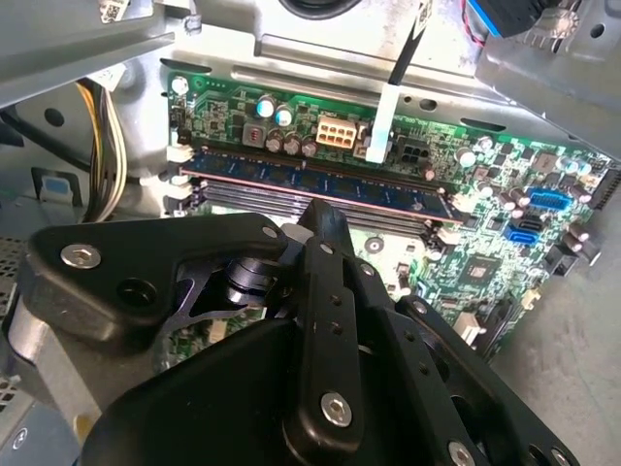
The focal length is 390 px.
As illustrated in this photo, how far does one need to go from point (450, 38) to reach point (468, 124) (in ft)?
0.145

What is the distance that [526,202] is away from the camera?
0.208 meters

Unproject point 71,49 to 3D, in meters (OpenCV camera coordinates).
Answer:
(-0.066, -0.051, 0.105)

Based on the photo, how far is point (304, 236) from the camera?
0.425 ft

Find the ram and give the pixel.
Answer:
(291, 180)

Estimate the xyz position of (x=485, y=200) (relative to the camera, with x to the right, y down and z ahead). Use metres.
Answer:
(0.101, -0.018, 0.219)

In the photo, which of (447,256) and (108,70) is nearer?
(108,70)

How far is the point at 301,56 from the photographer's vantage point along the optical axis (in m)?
0.193

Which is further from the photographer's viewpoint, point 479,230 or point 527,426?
point 479,230

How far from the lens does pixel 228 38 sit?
180 mm

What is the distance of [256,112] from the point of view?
0.192 metres

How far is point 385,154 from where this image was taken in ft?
0.639

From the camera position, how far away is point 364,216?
21.9 cm

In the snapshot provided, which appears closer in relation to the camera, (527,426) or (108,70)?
(527,426)

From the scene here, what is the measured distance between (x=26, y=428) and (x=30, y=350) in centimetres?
8.9

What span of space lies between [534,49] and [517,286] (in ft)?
0.525

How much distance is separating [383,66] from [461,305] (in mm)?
165

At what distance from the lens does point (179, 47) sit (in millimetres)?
184
